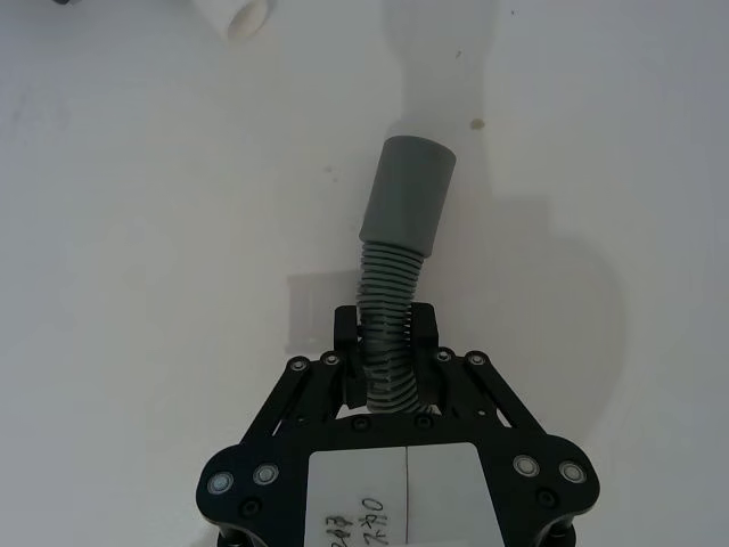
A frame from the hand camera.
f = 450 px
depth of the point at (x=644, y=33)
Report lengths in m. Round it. That's 0.15 m.
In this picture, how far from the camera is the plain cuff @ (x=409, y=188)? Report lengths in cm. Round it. Depth: 16 cm.
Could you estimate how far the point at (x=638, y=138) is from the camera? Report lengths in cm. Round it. That's 16 cm.
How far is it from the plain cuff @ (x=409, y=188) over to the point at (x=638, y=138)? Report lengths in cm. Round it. Looks like 8 cm.
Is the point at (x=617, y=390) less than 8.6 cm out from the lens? No.
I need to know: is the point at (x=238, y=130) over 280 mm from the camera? No.
